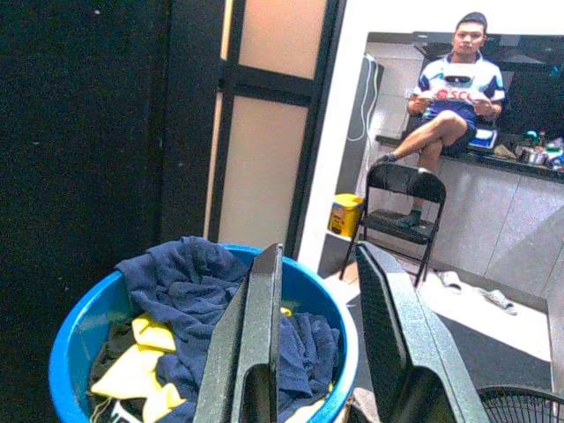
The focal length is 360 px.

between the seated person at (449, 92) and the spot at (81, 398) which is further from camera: The seated person at (449, 92).
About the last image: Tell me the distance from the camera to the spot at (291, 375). 13.5 in.
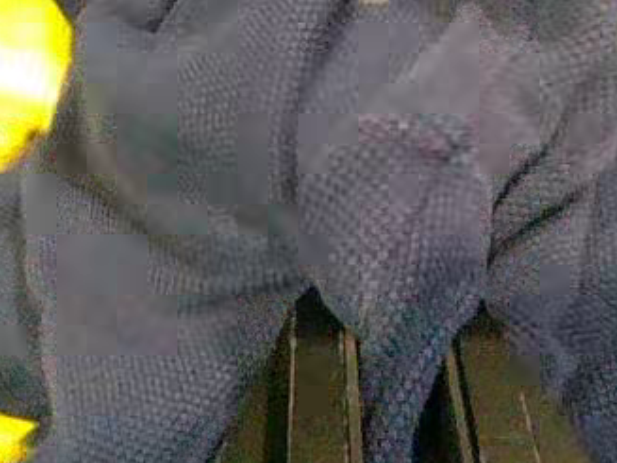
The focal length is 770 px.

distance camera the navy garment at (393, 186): 3.3 in.
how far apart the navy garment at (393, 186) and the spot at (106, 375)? 1.8 in.
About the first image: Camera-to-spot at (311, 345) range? 15.3 in.
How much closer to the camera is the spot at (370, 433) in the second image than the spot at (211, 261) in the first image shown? 15.6 in.
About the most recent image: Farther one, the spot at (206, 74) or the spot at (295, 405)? The spot at (206, 74).
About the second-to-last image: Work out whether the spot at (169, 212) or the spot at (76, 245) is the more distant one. The spot at (169, 212).
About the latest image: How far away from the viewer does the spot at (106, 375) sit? 4.0 in.
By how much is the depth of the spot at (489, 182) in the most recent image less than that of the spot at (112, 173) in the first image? 14.1 in.
